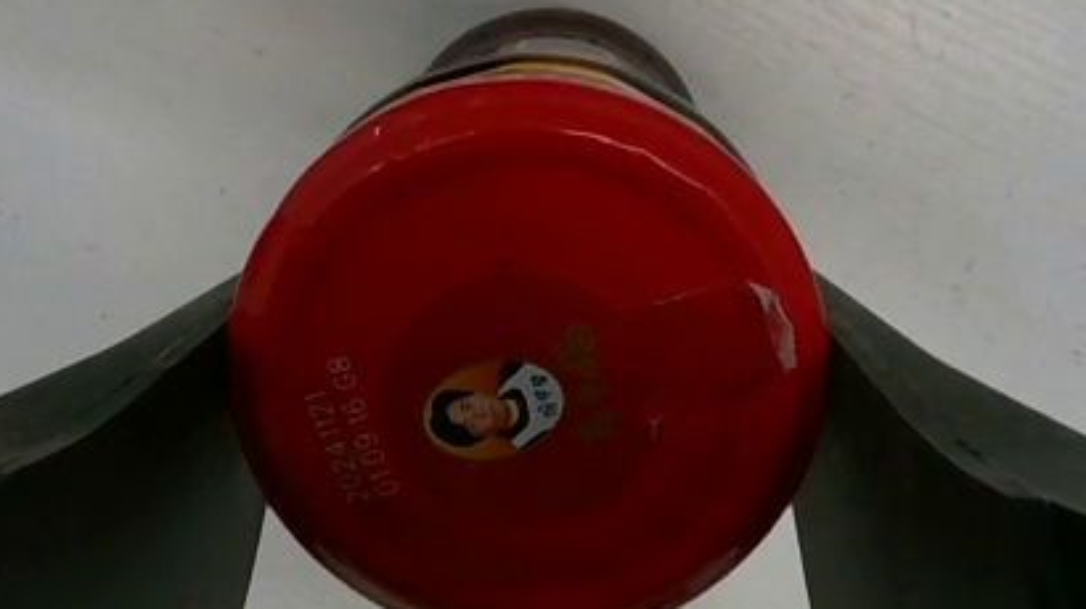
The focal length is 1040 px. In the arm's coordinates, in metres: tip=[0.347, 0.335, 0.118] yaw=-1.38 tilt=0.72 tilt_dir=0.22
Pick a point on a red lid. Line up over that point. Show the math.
Red lid: pixel (531, 329)
Where the gripper would land: (536, 287)
Error right in the image ≈ 0.002 m
Error up in the image ≈ 0.006 m, ignoring height (the point only appears below the landing spot because of the viewpoint)
Image right, in the arm's axes = (cos(yaw), sin(yaw)) = (cos(-1.38), sin(-1.38)) = (0.190, -0.982)
Image up, in the arm's axes = (-sin(yaw), cos(yaw)) = (0.982, 0.190)
Move = error right × image right + error up × image up = 0.002 × (0.190, -0.982) + 0.006 × (0.982, 0.190) = (0.006, -0.001) m
Target = tip + move = (0.347, 0.335) + (0.006, -0.001) = (0.353, 0.334) m
Distance to move = √(0.006² + (-0.001)²) = 0.006 m
Lined up already (within 0.02 m)? 0.006 < 0.02, so yes
